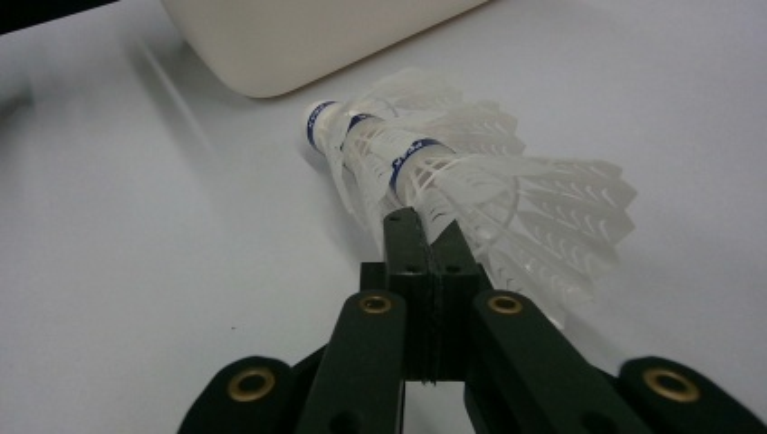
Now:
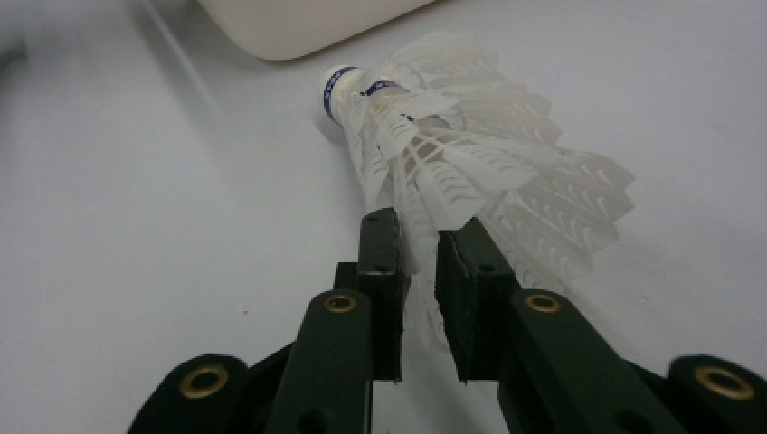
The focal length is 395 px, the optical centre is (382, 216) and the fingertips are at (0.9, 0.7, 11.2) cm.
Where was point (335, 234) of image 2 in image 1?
[322, 255]
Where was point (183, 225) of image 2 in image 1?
[178, 250]
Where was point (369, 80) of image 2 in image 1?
[350, 112]
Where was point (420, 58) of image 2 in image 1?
[395, 93]
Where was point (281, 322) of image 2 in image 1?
[266, 337]
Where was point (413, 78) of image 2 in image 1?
[388, 111]
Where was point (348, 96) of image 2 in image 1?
[330, 126]
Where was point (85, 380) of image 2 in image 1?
[90, 395]
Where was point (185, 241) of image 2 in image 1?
[180, 265]
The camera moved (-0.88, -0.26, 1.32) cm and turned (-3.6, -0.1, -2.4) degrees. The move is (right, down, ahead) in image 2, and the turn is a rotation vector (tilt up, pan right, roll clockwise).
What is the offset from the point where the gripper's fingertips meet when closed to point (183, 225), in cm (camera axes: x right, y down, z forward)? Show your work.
Same point in image 1: (178, 250)
Lens distortion: small
With the camera's turn undone = (178, 250) rotated by (3.6, 0.1, 2.4) degrees = (179, 217)
Shift in y = 217 - 225 = -8 px, too small to triangulate
Depth ≈ 15.7 cm
Right of the camera = (x - centre x) × depth / focal length = (183 - 382) × 15.7 / 395 = -7.9 cm
Down from the camera = (y - centre y) × depth / focal length = (225 - 216) × 15.7 / 395 = 0.4 cm
Offset = (right, down, depth) - fingertips = (-7.9, 0.4, 15.7) - (0.9, 0.7, 11.2) = (-8.8, -0.3, 4.5) cm
Would the fingertips close on that exact spot? no
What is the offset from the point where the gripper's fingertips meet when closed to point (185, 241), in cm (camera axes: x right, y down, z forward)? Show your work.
Same point in image 1: (180, 265)
Lens distortion: small
With the camera's turn undone = (180, 265) rotated by (3.6, 0.1, 2.4) degrees = (181, 232)
Shift in y = 232 - 241 = -9 px, too small to triangulate
Depth ≈ 15.2 cm
Right of the camera = (x - centre x) × depth / focal length = (185 - 382) × 15.2 / 395 = -7.6 cm
Down from the camera = (y - centre y) × depth / focal length = (241 - 216) × 15.2 / 395 = 1.0 cm
Offset = (right, down, depth) - fingertips = (-7.6, 1.0, 15.2) - (0.9, 0.7, 11.2) = (-8.5, 0.3, 4.0) cm
Would the fingertips close on that exact spot? no
